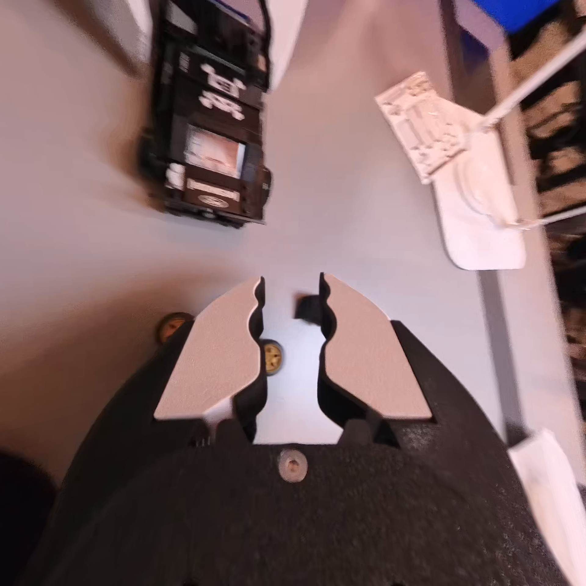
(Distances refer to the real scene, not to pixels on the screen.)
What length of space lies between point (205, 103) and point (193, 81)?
0.046 feet

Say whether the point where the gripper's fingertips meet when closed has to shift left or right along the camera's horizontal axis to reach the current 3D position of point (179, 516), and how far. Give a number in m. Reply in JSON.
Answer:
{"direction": "left", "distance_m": 0.020}

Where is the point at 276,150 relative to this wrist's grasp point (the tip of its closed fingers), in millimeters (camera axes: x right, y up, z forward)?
(-14, 110, 58)

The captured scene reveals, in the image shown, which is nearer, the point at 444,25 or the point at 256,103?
the point at 256,103

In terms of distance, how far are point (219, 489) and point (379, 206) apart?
0.837 feet

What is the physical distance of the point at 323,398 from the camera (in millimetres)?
76

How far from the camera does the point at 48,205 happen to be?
5.26 inches

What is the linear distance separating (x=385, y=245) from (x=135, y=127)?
0.218 meters

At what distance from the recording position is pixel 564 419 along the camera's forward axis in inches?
13.29

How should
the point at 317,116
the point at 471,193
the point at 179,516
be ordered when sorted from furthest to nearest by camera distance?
1. the point at 471,193
2. the point at 317,116
3. the point at 179,516

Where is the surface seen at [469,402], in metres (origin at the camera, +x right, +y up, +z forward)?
(0.047, -0.029, 0.065)

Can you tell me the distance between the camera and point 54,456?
0.121 metres

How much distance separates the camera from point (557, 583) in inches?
1.54

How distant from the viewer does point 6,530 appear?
0.101 m

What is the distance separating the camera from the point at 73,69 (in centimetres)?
14.8

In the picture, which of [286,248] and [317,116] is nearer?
[286,248]

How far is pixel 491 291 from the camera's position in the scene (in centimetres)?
30.9

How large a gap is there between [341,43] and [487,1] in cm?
40.0

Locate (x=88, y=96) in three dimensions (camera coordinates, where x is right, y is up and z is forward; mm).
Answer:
(-124, 119, 149)

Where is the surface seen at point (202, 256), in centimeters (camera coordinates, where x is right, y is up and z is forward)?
(-6.1, 2.4, 16.5)

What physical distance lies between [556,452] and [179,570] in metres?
0.357

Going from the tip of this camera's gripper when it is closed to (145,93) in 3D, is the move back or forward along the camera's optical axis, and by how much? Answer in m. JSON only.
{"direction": "forward", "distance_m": 0.020}

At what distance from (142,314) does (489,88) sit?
23.06 inches

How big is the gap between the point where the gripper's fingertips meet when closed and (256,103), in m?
0.120

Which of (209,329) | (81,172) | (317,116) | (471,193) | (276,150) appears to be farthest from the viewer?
(471,193)

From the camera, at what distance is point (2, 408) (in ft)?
0.379
